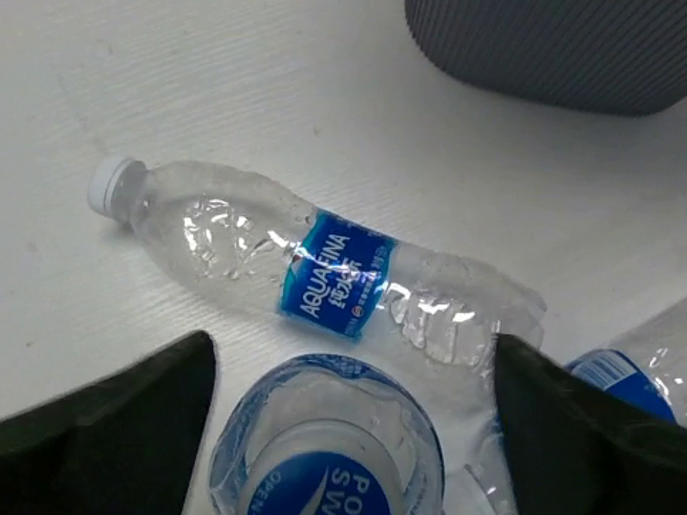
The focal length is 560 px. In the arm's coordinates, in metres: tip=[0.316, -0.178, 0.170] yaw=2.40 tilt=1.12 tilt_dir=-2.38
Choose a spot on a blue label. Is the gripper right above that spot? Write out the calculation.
Blue label: pixel (336, 276)
Going straight down, the gripper lands at: (322, 378)
Gap right in the image ≈ 0.003 m
Gap up in the image ≈ 0.042 m
Image right, in the arm's axes = (cos(yaw), sin(yaw)) = (cos(2.40), sin(2.40)) = (-0.737, 0.675)
Image up, in the arm's axes = (-sin(yaw), cos(yaw)) = (-0.675, -0.737)
Move = gap right * image right + gap up * image up = 0.003 * (-0.737, 0.675) + 0.042 * (-0.675, -0.737) = (-0.031, -0.029) m
Goal = tip + move = (0.316, -0.178) + (-0.031, -0.029) = (0.285, -0.207) m
Distance to move = sqrt((-0.031)^2 + (-0.029)^2) = 0.042 m
Lined up (within 0.02 m)? 0.042 >= 0.02, so no
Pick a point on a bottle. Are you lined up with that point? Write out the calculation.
Bottle: pixel (327, 475)
Going straight down, the gripper lands at: (322, 378)
Gap right in the image ≈ -0.008 m
Gap up in the image ≈ -0.028 m
Image right, in the arm's axes = (cos(yaw), sin(yaw)) = (cos(2.40), sin(2.40)) = (-0.737, 0.675)
Image up, in the arm's axes = (-sin(yaw), cos(yaw)) = (-0.675, -0.737)
Move = gap right * image right + gap up * image up = -0.008 * (-0.737, 0.675) + (-0.028) * (-0.675, -0.737) = (0.025, 0.015) m
Goal = tip + move = (0.316, -0.178) + (0.025, 0.015) = (0.341, -0.163) m
Distance to move = sqrt(0.025^2 + 0.015^2) = 0.029 m
Lined up (within 0.02 m)? 0.029 >= 0.02, so no
